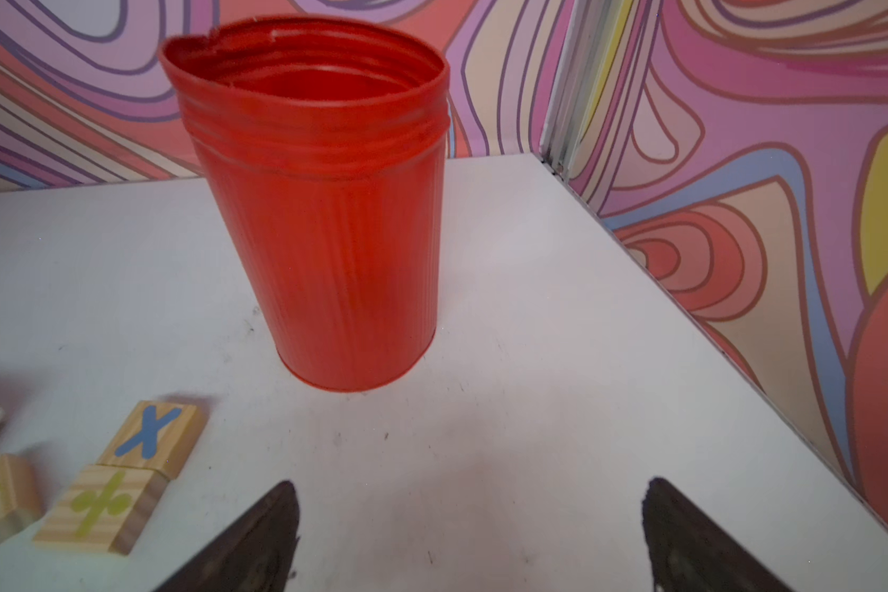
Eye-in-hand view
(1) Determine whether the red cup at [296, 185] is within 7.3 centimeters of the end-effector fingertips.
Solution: no
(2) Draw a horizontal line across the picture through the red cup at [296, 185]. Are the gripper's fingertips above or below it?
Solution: below
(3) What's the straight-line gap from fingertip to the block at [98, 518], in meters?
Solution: 0.17 meters
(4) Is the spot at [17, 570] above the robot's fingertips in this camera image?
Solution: no
